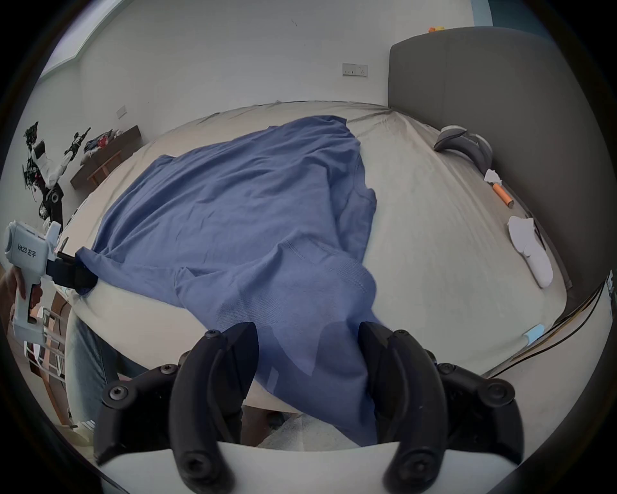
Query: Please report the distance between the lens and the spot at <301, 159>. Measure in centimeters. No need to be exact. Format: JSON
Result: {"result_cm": 26}
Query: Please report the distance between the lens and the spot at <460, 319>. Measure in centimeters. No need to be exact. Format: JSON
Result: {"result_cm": 12}
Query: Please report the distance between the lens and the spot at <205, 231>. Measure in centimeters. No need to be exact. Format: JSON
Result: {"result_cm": 21}
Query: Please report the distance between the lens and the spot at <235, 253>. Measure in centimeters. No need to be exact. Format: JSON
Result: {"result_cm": 18}
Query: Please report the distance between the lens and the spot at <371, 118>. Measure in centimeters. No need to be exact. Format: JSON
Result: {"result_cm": 57}
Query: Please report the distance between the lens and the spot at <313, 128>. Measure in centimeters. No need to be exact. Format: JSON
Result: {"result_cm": 37}
